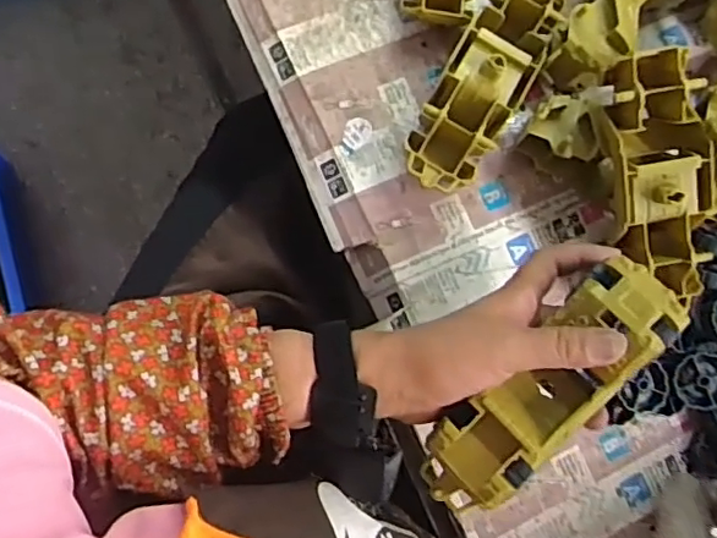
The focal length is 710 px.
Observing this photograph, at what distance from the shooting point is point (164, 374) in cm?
36.5

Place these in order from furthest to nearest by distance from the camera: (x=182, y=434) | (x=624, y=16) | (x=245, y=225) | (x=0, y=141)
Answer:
1. (x=0, y=141)
2. (x=245, y=225)
3. (x=624, y=16)
4. (x=182, y=434)

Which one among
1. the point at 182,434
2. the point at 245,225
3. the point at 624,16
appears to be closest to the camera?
the point at 182,434

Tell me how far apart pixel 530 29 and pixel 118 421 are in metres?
0.379

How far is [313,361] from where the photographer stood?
1.262 feet

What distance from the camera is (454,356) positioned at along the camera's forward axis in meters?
0.376

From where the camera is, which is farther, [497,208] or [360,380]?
[497,208]

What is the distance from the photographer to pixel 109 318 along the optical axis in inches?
15.14

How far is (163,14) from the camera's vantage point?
3.957 ft

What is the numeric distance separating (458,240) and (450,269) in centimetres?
2.2

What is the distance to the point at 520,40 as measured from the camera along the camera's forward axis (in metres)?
0.506

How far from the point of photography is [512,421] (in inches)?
15.16

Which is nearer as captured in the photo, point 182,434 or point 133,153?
point 182,434

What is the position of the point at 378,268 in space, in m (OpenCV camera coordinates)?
(0.015, 0.000, 0.511)

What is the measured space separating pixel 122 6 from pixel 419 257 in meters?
0.936

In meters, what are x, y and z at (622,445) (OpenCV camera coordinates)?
(0.192, 0.128, 0.513)

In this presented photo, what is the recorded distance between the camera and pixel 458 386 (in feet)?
1.246

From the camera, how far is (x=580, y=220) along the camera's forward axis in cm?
52.3

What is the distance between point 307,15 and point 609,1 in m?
0.216

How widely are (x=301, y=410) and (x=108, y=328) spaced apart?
0.113m

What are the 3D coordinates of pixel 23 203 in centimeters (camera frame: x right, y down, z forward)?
(-56.2, -11.0, 118.6)

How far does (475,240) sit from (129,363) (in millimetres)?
262

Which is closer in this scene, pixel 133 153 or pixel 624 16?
pixel 624 16
